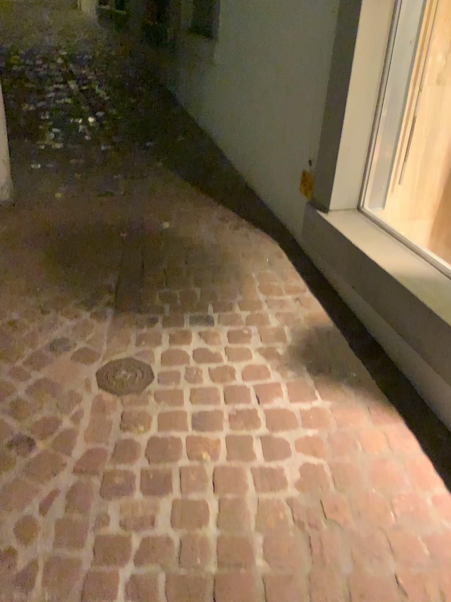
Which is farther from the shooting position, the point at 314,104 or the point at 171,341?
the point at 314,104

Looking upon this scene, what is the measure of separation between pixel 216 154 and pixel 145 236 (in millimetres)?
1351

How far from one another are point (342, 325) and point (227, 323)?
1.53ft

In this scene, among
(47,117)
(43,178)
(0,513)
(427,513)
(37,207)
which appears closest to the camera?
(0,513)

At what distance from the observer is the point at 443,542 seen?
4.76ft

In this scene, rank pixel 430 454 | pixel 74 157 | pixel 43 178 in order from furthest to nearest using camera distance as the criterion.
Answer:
pixel 74 157
pixel 43 178
pixel 430 454

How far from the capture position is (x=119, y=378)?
1.90m

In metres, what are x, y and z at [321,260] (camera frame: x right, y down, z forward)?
(0.44, -0.19, 2.57)

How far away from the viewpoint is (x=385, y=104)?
236 centimetres

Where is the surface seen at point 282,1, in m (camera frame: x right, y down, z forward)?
(0.28, -1.47, 2.72)

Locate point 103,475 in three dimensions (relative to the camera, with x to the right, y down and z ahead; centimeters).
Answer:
(-34, 49, 156)

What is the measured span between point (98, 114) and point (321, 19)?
258cm

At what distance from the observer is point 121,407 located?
5.86ft

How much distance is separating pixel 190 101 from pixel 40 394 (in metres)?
3.46

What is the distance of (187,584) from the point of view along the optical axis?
1318 millimetres

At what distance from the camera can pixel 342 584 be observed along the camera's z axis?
4.41 feet

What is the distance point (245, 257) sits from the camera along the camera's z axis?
2.65 meters

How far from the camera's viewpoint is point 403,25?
220 cm

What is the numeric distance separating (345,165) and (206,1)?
94.8 inches

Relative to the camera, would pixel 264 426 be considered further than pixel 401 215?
No

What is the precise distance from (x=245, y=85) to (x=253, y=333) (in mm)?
1866

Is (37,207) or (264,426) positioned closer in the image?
(264,426)

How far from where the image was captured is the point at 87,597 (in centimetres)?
128
